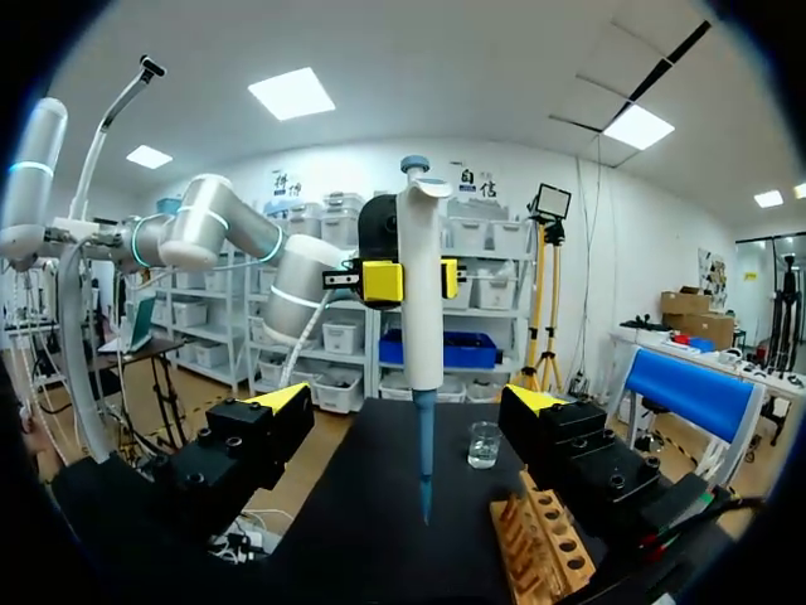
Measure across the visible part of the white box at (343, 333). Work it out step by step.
Real size ≈ 26.9 cm
Endpoints: (343, 319), (343, 353)
Apparent size = 353 - 319 = 34 px
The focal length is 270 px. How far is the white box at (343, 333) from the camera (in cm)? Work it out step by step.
Depth = focal length × real size / apparent size = 270 × 26.9 / 34 = 213.6 cm
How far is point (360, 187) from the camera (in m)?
2.457
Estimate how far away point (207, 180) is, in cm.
36.7
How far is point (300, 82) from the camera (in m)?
1.411
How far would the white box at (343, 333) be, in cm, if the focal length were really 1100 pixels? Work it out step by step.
Depth = focal length × real size / apparent size = 1100 × 26.9 / 34 = 870.3 cm
